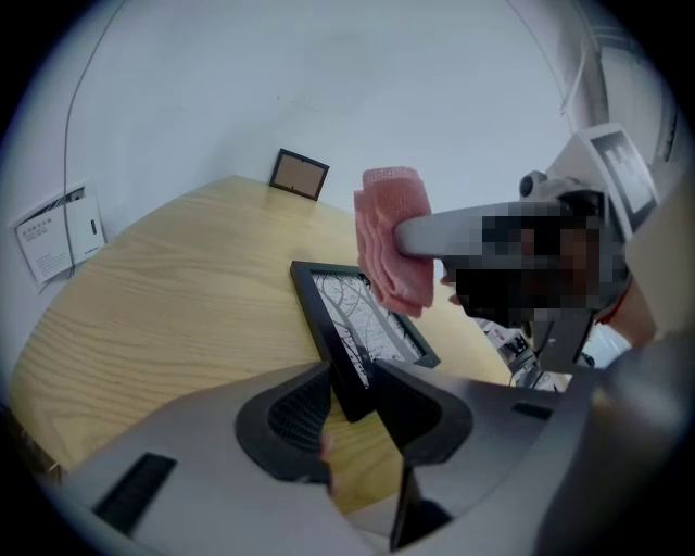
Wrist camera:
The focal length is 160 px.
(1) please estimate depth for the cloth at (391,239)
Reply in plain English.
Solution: Roughly 11.1 cm.
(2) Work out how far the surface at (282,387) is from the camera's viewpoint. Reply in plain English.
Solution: 6.4 cm or so.
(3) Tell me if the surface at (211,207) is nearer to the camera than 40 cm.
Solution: Yes.
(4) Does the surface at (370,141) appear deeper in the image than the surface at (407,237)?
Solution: Yes.
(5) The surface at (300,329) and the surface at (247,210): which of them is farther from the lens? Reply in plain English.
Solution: The surface at (247,210) is deeper.
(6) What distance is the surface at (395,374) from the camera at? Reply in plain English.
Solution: I'd estimate 7.8 cm.
